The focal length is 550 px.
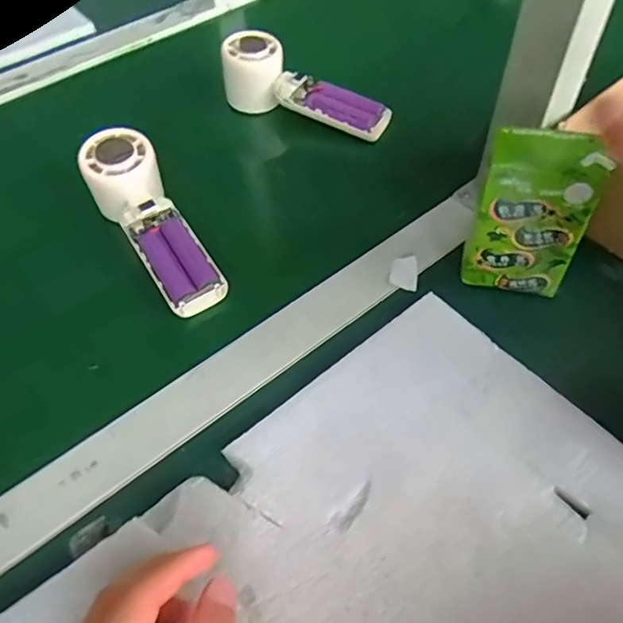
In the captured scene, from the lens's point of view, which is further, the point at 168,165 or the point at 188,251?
the point at 168,165

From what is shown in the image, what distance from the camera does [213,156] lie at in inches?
27.26

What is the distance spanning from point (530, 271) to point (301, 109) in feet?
0.864

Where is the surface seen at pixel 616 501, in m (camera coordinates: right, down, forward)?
(0.165, 0.102, 0.296)

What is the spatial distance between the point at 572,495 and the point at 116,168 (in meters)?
0.378

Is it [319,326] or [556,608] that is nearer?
[556,608]

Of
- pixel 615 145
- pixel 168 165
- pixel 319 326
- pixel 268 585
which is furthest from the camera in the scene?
pixel 168 165

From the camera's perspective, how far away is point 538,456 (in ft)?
1.021

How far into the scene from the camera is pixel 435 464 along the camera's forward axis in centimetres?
31.3

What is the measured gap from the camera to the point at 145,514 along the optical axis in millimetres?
304

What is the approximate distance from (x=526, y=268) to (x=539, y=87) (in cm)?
12.1

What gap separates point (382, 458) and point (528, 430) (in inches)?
3.44

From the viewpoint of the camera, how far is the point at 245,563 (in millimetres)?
283

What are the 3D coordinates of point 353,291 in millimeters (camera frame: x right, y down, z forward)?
(31, -15, 403)

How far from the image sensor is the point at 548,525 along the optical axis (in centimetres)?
29.2

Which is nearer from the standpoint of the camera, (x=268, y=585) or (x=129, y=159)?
(x=268, y=585)

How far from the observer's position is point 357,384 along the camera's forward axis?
347 mm

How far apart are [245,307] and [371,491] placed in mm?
458

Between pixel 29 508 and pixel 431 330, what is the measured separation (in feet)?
0.874

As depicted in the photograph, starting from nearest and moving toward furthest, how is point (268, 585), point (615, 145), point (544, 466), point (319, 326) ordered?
1. point (615, 145)
2. point (268, 585)
3. point (544, 466)
4. point (319, 326)

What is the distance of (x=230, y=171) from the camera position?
0.701 meters

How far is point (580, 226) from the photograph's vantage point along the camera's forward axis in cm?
33.2

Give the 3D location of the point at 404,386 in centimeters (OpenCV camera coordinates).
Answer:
(5.8, 4.7, 34.4)
